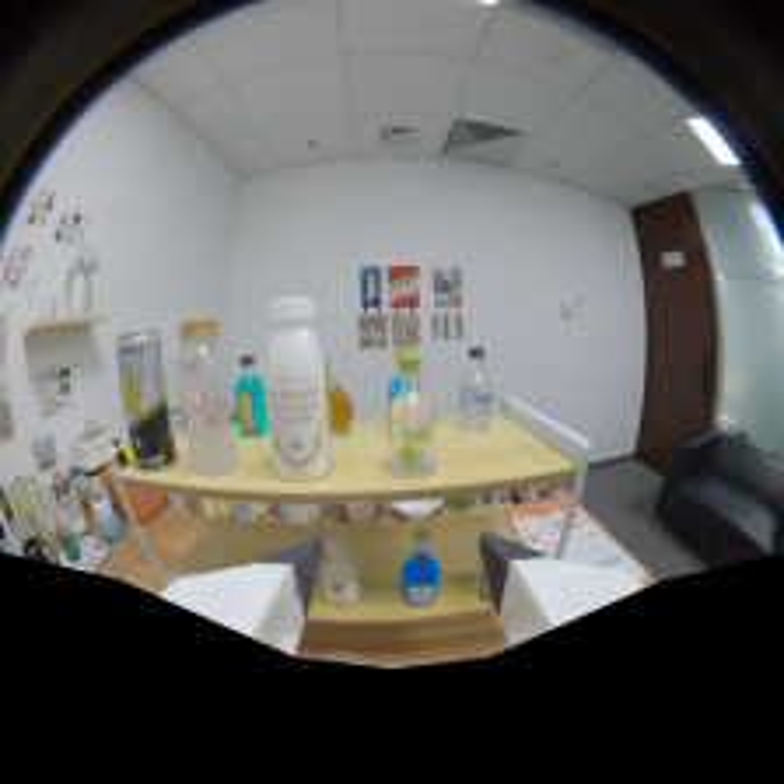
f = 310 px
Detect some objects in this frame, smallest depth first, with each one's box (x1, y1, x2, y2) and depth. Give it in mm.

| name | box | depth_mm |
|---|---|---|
| black can | [116, 329, 175, 469] | 221 |
| white bottle | [266, 298, 332, 480] | 227 |
| clear plastic bottle | [178, 318, 238, 476] | 231 |
| clear glass bottle | [388, 357, 438, 480] | 235 |
| clear glass bottle | [322, 532, 360, 609] | 268 |
| blue bottle | [402, 528, 441, 606] | 270 |
| clear glass bottle | [458, 346, 494, 430] | 339 |
| blue bottle | [234, 357, 270, 438] | 340 |
| clear glass bottle | [326, 357, 354, 438] | 351 |

